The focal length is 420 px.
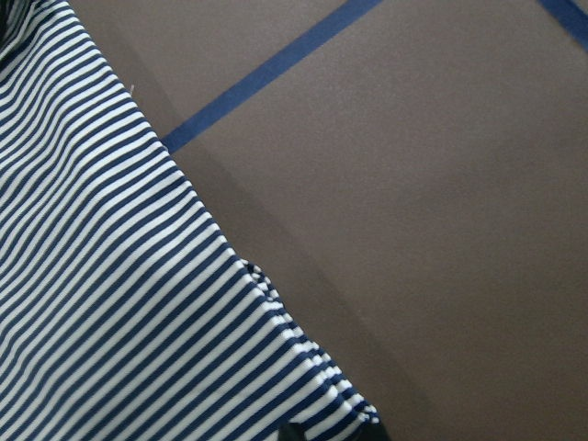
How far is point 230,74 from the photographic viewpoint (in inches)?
7.76

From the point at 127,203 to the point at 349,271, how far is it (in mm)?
95

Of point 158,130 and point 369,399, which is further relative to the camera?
point 158,130

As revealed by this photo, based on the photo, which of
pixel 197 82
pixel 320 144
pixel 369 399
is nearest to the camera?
pixel 369 399

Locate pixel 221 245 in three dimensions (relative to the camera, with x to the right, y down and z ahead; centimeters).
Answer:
(-2.9, 1.0, 16.6)

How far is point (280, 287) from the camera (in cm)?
17.4

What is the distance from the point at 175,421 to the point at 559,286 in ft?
0.486

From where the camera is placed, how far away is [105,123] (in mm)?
189

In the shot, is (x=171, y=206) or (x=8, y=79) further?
(x=8, y=79)

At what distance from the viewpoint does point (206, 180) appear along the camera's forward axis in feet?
0.628

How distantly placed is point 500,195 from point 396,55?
2.81 inches

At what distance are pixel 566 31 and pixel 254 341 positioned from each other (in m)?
0.167

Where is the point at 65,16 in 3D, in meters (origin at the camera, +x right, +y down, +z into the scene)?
(-0.113, -0.100, 0.209)

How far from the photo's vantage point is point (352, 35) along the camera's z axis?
184mm

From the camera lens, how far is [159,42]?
0.211 m

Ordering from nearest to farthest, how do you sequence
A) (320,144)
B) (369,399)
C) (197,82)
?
(369,399) → (320,144) → (197,82)

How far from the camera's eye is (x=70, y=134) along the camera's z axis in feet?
0.623

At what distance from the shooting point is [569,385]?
0.466 feet

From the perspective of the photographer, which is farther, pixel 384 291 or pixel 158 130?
pixel 158 130

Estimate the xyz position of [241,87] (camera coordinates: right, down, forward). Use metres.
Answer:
(-0.025, -0.060, 0.195)

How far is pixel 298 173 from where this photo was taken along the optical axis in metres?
0.181

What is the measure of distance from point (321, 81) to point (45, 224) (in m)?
0.137

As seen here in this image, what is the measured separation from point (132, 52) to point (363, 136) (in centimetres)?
12.7
